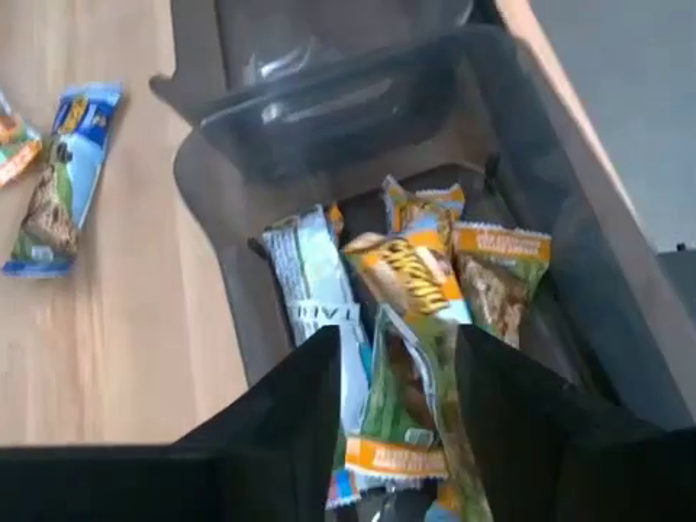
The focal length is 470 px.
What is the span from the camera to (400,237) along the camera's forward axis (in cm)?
19.2

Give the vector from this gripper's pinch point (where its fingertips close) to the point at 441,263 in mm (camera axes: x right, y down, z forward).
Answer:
(26, -18, 77)

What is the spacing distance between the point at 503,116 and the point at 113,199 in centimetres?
22.1

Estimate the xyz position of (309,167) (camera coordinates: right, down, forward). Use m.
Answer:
(-0.019, -0.047, 0.239)

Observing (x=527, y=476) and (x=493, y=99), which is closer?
(x=527, y=476)

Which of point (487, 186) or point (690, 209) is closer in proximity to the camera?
point (487, 186)

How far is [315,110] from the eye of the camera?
19.8 cm

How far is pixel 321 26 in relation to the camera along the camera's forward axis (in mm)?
299

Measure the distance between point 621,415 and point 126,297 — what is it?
24.6cm

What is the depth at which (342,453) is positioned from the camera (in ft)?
0.57

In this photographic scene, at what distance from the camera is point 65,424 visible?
0.767 feet

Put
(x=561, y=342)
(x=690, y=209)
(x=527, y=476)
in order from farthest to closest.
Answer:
(x=690, y=209)
(x=561, y=342)
(x=527, y=476)

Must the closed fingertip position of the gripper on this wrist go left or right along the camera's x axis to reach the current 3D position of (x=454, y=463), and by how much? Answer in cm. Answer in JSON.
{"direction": "right", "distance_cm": 2.5}

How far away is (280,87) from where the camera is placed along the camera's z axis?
0.18 m

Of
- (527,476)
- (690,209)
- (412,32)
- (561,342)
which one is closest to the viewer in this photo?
(527,476)

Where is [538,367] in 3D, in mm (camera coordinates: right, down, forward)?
(33, 18, 81)

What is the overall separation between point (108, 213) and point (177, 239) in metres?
0.05

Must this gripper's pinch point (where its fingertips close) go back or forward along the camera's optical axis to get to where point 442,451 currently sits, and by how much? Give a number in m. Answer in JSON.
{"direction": "forward", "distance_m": 0.058}

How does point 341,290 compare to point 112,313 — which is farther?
point 112,313

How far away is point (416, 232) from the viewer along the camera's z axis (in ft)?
0.63

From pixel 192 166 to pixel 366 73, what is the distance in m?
0.08

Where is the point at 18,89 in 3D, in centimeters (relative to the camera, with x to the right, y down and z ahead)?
(-22.8, -11.9, 32.5)

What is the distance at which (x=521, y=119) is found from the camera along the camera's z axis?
196mm

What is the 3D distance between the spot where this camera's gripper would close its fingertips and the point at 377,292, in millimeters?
80

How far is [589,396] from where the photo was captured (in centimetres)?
6.9

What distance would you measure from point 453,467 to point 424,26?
0.800 feet

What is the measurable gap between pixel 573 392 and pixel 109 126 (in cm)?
30.8
